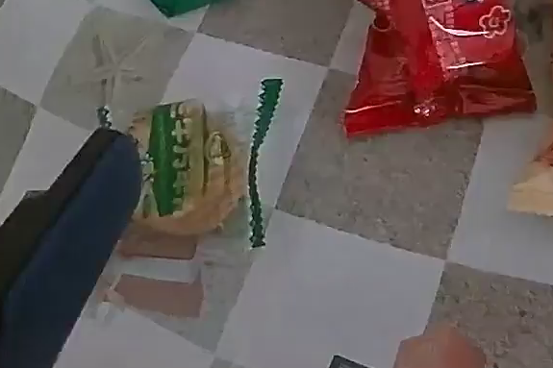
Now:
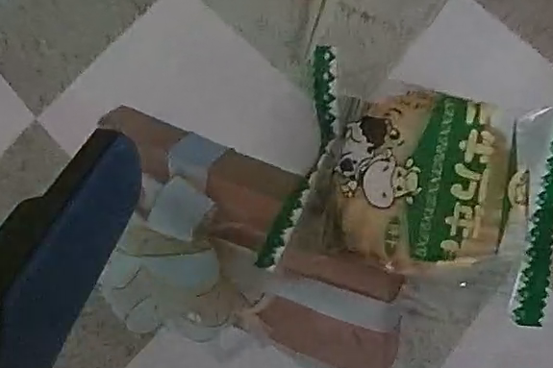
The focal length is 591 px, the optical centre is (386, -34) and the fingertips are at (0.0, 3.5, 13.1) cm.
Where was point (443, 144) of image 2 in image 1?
[162, 137]
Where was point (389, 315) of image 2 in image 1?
[192, 269]
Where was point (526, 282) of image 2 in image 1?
[252, 215]
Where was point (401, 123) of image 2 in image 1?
[137, 134]
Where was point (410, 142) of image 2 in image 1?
[145, 144]
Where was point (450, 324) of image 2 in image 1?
[237, 267]
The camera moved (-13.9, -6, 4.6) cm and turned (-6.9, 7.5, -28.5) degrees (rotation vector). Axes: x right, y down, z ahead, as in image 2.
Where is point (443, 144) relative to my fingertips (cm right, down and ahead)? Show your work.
Same point in image 1: (162, 137)
Lens distortion: too large to triangulate
Depth by eye ≈ 14.8 cm
Right of the camera ≈ 1.5 cm
Down from the camera ≈ 4.6 cm
From the fingertips = (right, down, depth) − fingertips = (1.5, 4.6, 14.8) − (0.0, 3.5, 13.1) = (1.5, 1.1, 1.7) cm
Would the fingertips close on that exact spot? maybe
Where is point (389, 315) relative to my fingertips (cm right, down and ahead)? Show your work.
Same point in image 1: (192, 269)
Lens distortion: too large to triangulate
Depth by eye ≈ 14.3 cm
Right of the camera ≈ 0.1 cm
Down from the camera ≈ 9.6 cm
From the fingertips = (right, down, depth) − fingertips = (0.1, 9.6, 14.3) − (0.0, 3.5, 13.1) = (0.1, 6.1, 1.2) cm
Would the fingertips close on that exact spot? no
